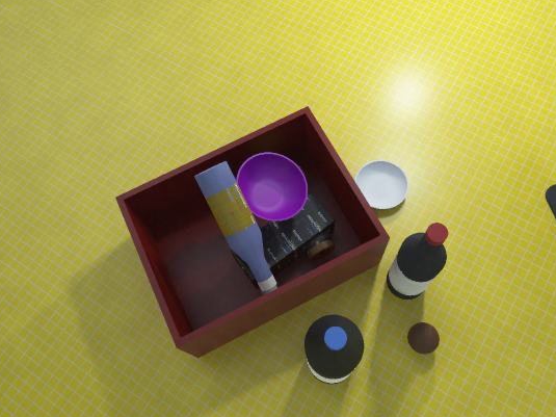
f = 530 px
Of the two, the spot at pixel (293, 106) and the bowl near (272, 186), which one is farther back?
spot at pixel (293, 106)
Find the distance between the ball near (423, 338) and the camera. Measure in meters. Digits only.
0.952
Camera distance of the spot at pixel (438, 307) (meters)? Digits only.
1.024
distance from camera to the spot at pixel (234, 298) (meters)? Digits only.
1.055
